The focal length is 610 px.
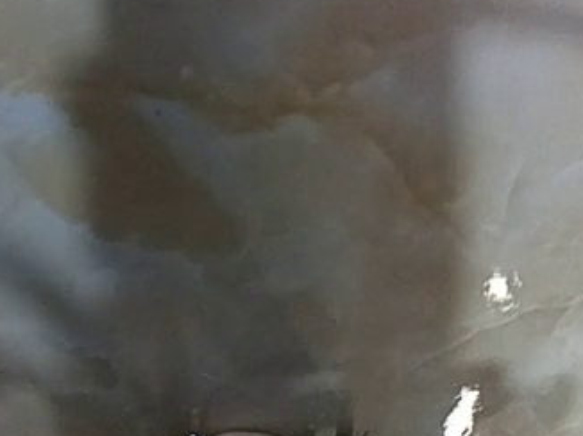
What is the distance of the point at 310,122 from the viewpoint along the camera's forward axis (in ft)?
0.222

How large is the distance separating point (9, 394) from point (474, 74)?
0.080 metres

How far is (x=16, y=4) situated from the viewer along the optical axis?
0.057 metres

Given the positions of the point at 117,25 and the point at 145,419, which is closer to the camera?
the point at 117,25

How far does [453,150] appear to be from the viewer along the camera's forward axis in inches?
2.83

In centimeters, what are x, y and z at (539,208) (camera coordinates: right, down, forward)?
(3.4, -0.1, 7.8)

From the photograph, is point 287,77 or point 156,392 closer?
point 287,77

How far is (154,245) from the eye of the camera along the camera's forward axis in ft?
0.241

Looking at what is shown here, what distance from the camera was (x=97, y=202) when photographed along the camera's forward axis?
70 millimetres

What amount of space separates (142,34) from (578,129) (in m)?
0.055

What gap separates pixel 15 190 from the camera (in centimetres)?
6.7

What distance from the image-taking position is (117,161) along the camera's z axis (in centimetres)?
6.7

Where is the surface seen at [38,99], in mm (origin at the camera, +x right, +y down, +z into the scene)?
(-28, -13, 62)

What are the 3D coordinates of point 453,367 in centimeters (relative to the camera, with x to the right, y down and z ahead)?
(2.5, 2.4, 9.2)

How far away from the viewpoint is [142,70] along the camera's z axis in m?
0.062

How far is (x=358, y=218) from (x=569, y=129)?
0.098 ft

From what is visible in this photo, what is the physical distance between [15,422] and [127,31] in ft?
0.217

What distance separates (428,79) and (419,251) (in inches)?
0.92

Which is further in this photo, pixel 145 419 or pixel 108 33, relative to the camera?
pixel 145 419

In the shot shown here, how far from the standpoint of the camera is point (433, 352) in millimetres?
89

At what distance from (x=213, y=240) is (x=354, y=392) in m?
0.035
